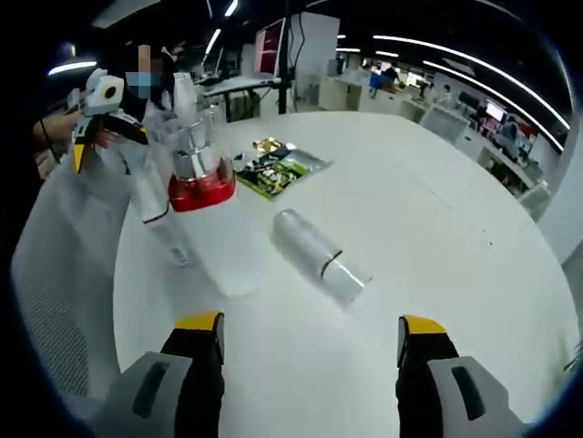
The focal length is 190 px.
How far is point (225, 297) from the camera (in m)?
0.174
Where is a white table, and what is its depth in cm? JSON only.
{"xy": [437, 219], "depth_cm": 27.5}
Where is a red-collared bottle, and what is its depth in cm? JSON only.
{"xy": [200, 178], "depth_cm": 8.2}
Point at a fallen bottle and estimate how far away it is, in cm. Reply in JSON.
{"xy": [319, 255], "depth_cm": 18.5}
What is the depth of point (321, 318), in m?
0.168
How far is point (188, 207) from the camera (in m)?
0.083
